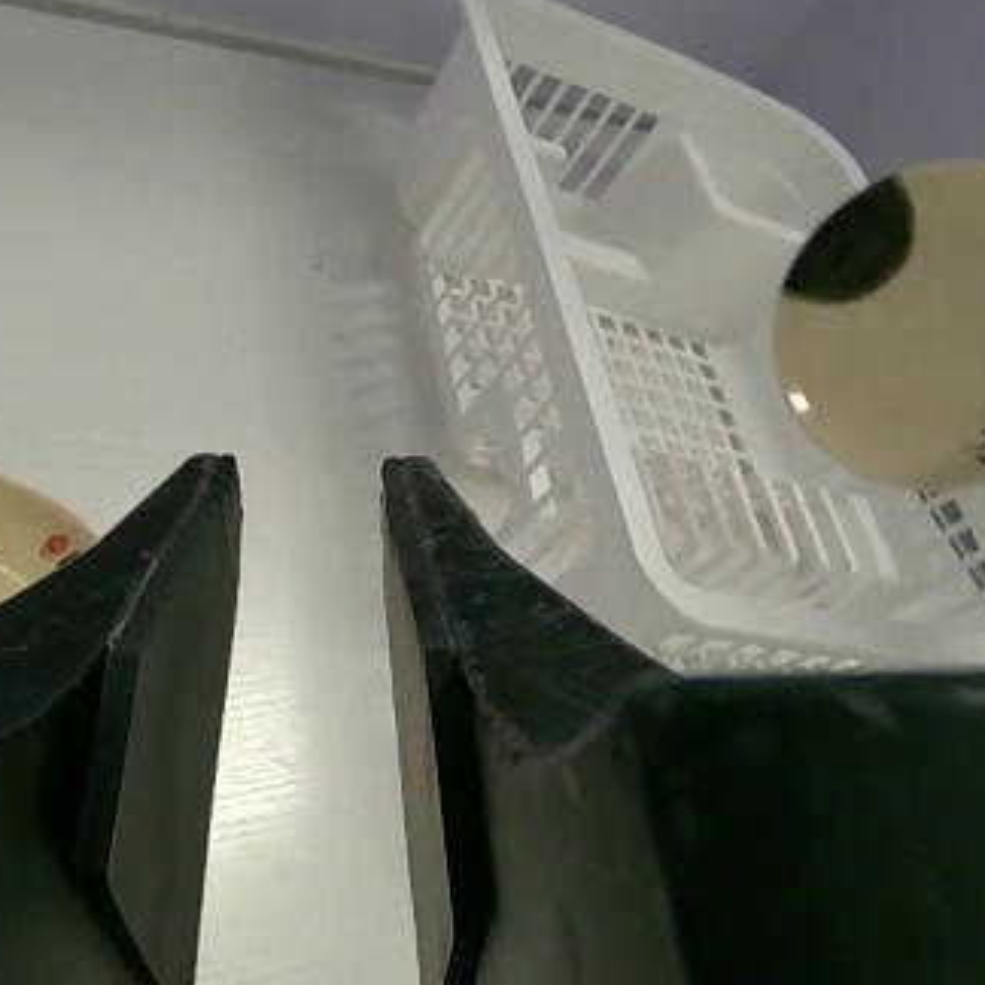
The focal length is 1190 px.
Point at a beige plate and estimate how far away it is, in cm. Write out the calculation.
Pixel: (934, 381)
Endpoints: (915, 167), (964, 486)
Size in pixels = sqrt((964 - 915)^2 + (486 - 167)^2) = 323 px
Actual size: about 15.1 cm
Distance from the camera = focal length * actual size / size in pixels = 1190 * 15.1 / 323 = 55.6 cm
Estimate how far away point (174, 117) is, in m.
0.709
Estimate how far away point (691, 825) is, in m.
0.034
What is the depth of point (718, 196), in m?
0.725
